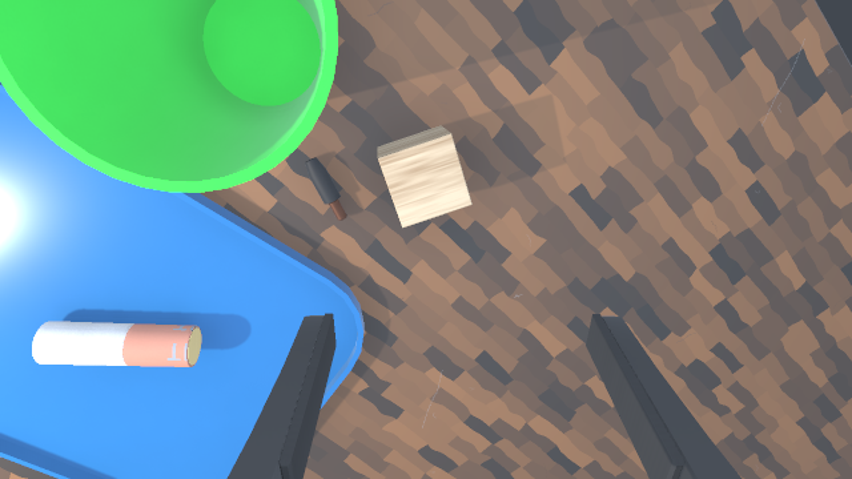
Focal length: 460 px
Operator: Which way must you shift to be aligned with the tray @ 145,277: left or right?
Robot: Left
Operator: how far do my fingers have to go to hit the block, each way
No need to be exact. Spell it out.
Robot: Left by zero inches / up by zero inches / forward by four inches
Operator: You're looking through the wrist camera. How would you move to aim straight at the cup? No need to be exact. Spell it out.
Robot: Left by four inches / up by two inches
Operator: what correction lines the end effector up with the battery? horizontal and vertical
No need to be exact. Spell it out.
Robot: Left by six inches / down by three inches
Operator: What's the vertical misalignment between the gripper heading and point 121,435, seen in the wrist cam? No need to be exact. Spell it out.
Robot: Down by six inches
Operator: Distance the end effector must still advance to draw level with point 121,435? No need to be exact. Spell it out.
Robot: Four inches
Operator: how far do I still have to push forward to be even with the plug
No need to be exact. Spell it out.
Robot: Five inches
